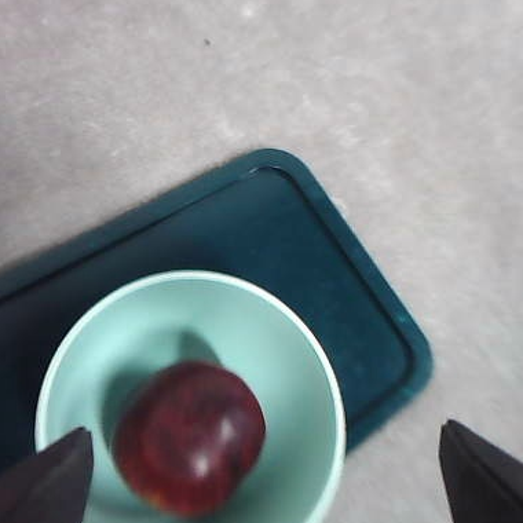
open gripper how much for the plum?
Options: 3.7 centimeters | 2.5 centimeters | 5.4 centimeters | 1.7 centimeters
5.4 centimeters
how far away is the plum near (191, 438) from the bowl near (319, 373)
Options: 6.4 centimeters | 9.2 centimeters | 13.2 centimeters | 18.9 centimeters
6.4 centimeters
